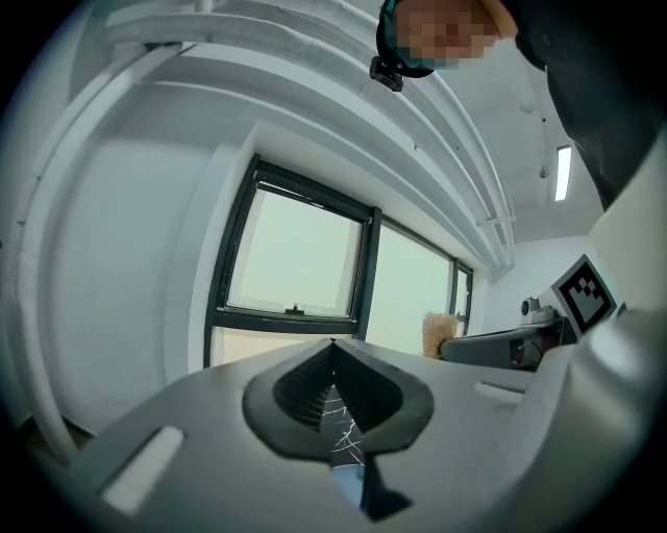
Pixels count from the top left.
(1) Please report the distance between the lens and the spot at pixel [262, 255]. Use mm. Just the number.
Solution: 853
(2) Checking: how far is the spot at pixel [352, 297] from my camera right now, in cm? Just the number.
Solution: 109.4
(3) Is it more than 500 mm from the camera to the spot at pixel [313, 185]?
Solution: yes
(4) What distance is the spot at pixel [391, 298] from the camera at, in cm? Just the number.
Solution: 129.1
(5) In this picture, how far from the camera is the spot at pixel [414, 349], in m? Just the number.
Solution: 1.458
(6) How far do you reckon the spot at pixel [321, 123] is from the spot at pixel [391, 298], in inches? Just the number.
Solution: 52.9
